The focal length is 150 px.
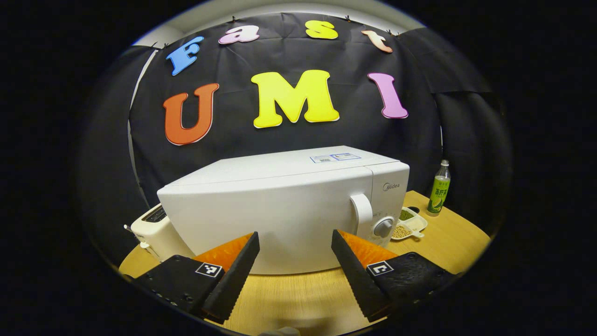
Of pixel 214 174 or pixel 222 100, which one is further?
pixel 222 100

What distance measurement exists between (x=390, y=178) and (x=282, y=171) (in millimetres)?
147

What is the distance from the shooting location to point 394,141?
57.6 cm

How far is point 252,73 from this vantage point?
486 millimetres

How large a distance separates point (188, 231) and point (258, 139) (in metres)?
0.445

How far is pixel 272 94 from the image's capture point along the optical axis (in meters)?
0.521

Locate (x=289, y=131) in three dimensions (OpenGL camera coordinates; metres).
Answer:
(-0.031, 0.169, -0.555)

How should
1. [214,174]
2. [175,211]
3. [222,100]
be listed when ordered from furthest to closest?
1. [222,100]
2. [214,174]
3. [175,211]

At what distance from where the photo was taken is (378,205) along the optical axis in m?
0.181

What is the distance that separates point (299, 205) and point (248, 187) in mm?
63

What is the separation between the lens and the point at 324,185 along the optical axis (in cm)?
16.6

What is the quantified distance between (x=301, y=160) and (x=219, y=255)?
21.9 cm

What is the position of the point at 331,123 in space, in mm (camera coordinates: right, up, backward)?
(135, 214, -559)

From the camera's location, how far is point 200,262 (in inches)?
2.52

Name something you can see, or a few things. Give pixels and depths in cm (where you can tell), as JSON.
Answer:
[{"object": "microwave", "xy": [280, 210], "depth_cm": 17.0}, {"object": "door handle", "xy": [362, 216], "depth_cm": 15.6}, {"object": "toaster", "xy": [156, 233]}]

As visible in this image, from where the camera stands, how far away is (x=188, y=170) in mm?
496

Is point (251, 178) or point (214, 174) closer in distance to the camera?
point (251, 178)

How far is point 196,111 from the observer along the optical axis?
46.8 cm
